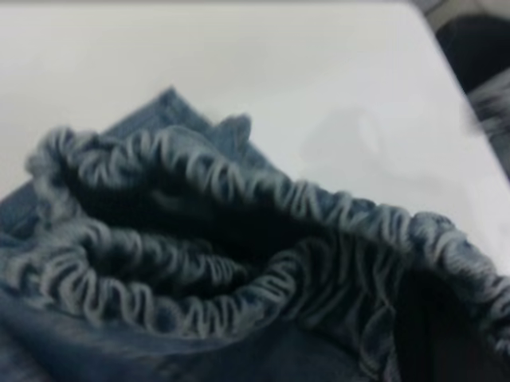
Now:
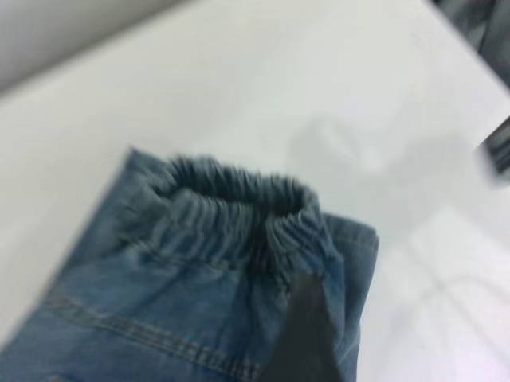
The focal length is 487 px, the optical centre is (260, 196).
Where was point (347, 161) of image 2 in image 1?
[392, 164]
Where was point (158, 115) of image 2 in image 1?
[237, 48]
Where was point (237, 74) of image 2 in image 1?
[317, 44]
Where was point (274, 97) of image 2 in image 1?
[344, 79]
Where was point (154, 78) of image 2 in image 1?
[244, 14]
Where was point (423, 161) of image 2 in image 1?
[459, 193]
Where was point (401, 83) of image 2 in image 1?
[458, 118]
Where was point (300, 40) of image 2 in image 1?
[382, 41]
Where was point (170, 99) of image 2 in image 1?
[252, 39]
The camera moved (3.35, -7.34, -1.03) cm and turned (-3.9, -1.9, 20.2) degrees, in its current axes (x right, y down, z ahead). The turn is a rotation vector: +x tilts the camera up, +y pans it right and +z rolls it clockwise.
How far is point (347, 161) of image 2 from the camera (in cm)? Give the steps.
In image 1: (392, 164)
Lens distortion: small
Corrected for the turn = (392, 164) rotated by (3.9, 1.9, -20.2) degrees = (385, 83)
Disparity in y = 83 - 161 = -78 px
Pixels from centre = 83 - 196 = -113 px
Depth = (focal length * move down - pixels from centre * move ahead) / disparity = (487 * (-7.34) - (-113) * (-1.03)) / (-78) = (-3574.58 - 116.39) / (-78) = -3690.97 / (-78) = 47.3 cm
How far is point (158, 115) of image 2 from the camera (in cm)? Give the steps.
In image 1: (237, 48)
Lens distortion: small
Corrected for the turn = (237, 48) rotated by (3.9, 1.9, -20.2) degrees = (196, 27)
Disparity in y = 27 - 115 = -88 px
Pixels from centre = 27 - 196 = -169 px
Depth = (focal length * move down - pixels from centre * move ahead) / disparity = (487 * (-7.34) - (-169) * (-1.03)) / (-88) = (-3574.58 - 174.07) / (-88) = -3748.65 / (-88) = 42.6 cm
